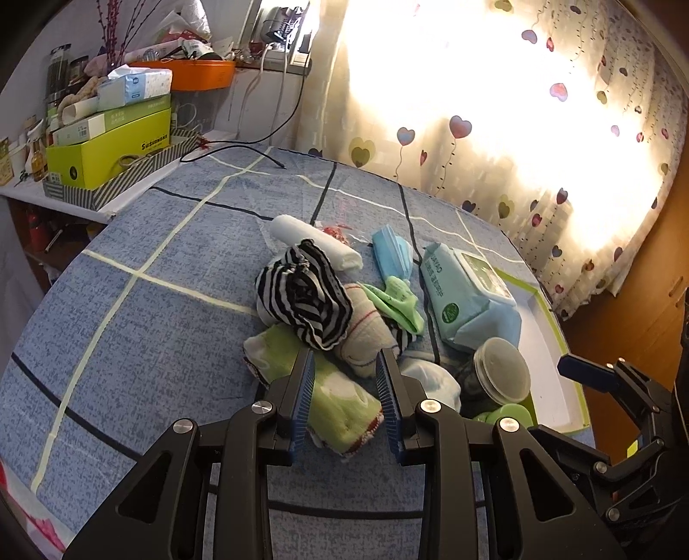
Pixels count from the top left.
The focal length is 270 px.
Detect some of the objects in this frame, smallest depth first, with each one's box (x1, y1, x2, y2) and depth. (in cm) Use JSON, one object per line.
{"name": "light green cloth", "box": [243, 324, 383, 457], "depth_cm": 16.2}
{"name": "clear plastic jar", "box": [457, 337, 531, 418], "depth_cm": 19.5}
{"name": "black white striped cloth", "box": [255, 239, 353, 351], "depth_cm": 19.8}
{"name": "black white striped cloth", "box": [381, 314, 417, 355], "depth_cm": 22.9}
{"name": "light green cloth", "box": [359, 276, 425, 335], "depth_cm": 23.0}
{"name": "wet wipes package", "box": [421, 243, 521, 350], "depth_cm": 25.7}
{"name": "white paper roll", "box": [270, 215, 363, 271], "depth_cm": 27.1}
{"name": "blue face mask", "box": [372, 225, 413, 281], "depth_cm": 32.0}

